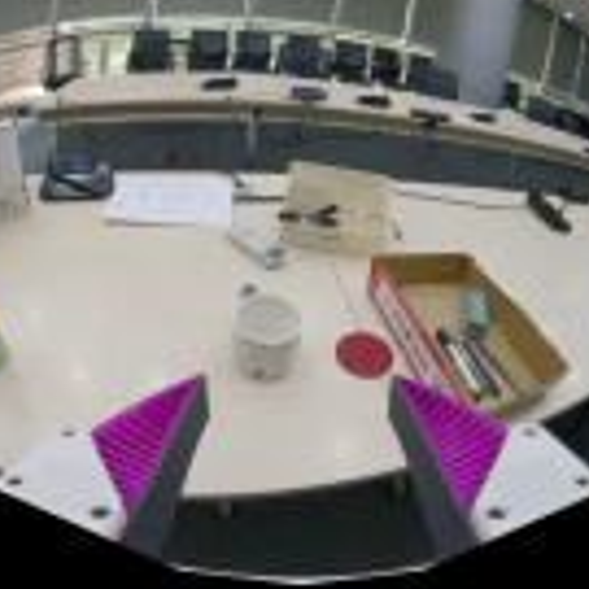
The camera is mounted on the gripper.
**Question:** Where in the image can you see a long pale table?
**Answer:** (119,298)

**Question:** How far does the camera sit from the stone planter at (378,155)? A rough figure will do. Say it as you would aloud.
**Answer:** can't see any stone planter

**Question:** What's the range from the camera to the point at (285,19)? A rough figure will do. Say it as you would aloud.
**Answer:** four hundred forty-two centimetres

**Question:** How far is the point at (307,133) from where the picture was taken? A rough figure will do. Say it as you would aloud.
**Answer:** two hundred eight centimetres

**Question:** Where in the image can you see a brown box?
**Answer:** (517,325)

